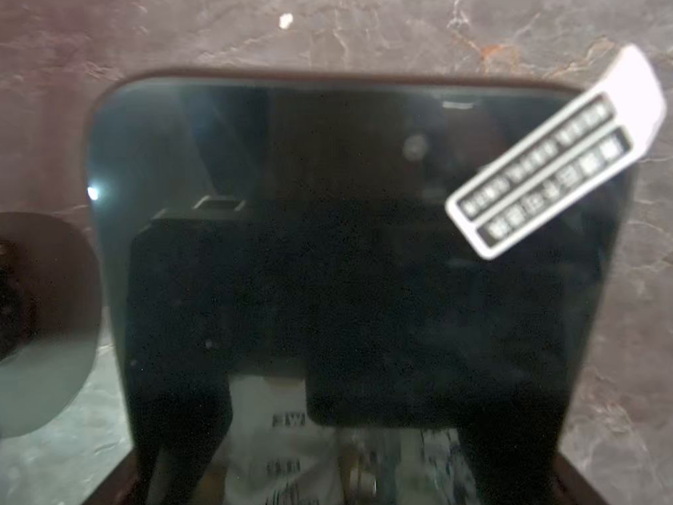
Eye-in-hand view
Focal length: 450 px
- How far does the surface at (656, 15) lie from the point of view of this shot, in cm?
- 19.5 cm
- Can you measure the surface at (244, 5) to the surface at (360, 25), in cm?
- 5.5 cm
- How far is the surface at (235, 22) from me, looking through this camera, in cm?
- 19.7 cm
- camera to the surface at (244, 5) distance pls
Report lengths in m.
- 0.198 m
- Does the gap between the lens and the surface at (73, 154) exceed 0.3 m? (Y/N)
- N
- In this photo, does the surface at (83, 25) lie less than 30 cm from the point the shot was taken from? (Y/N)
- Y
